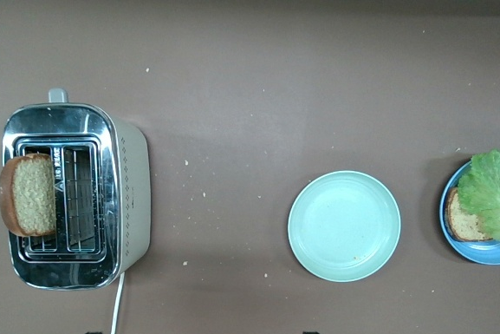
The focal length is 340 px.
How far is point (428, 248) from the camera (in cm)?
60.9
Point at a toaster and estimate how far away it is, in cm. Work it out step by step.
Pixel: (123, 208)
Endpoints: (72, 102), (82, 288)
Span in pixels = √((82 − 72)² + (288 − 102)²) = 186 px
Physical span ≈ 24.2 cm
Distance = focal length × physical span / span in pixels = 340 × 24.2 / 186 = 44.2 cm
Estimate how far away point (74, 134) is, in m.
0.424
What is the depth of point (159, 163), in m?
0.606
